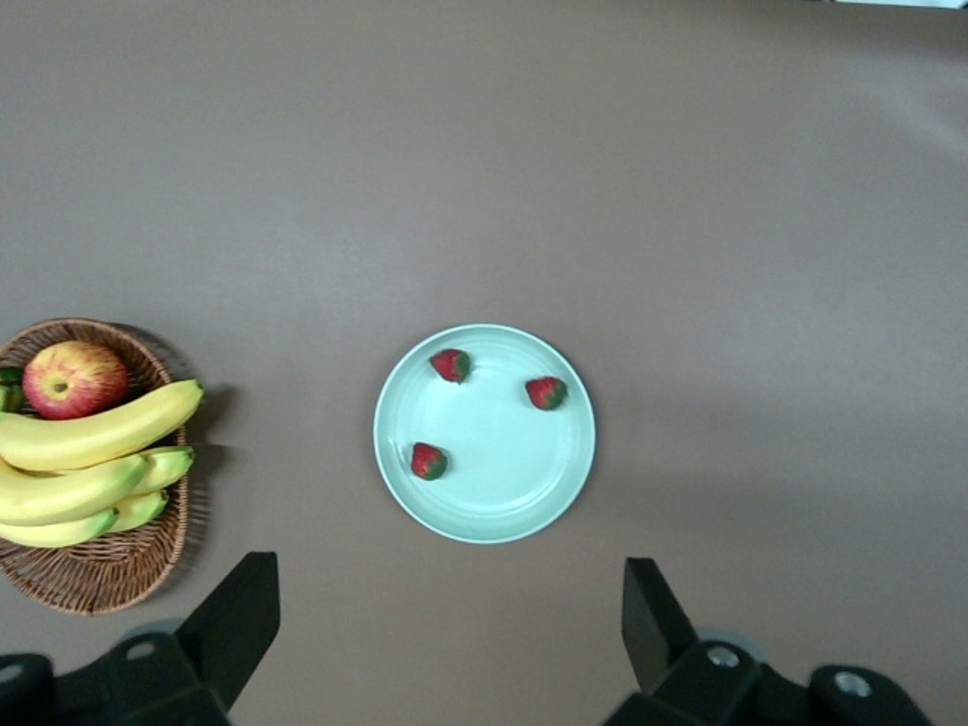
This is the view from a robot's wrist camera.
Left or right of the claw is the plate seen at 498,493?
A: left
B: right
B: right
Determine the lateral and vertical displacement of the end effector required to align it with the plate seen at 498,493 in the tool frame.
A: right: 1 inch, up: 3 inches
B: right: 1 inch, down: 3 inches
B: right: 1 inch, down: 3 inches
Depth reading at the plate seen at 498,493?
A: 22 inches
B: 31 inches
A: 22 inches
